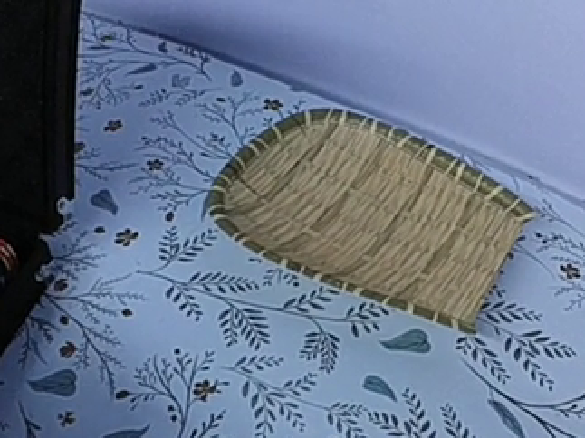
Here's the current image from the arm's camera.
Input: Tell me the distance from the viewpoint to the spot at pixel (86, 89). Answer in a sentence.
Output: From the viewpoint of this photo, the spot at pixel (86, 89) is 587 mm away.
Input: Roughly how far is the spot at pixel (437, 73) from the spot at pixel (216, 143) in the actual scene? Answer in a sentence.
Output: Between the spot at pixel (437, 73) and the spot at pixel (216, 143), the distance is 199 mm.
Input: Order the spot at pixel (513, 234) and the spot at pixel (328, 145) by distance to the camera: which is closest? Answer in a sentence.
Output: Out of the spot at pixel (513, 234) and the spot at pixel (328, 145), closest to the camera is the spot at pixel (513, 234).
Input: Between the spot at pixel (261, 169) and the spot at pixel (328, 145), what's the distance? Answer in a sentence.
Output: The segment joining the spot at pixel (261, 169) and the spot at pixel (328, 145) has a length of 61 mm.
Input: I'd like the distance from the camera to the spot at pixel (216, 143). Answer in a sentence.
Output: From the viewpoint of this photo, the spot at pixel (216, 143) is 523 mm away.
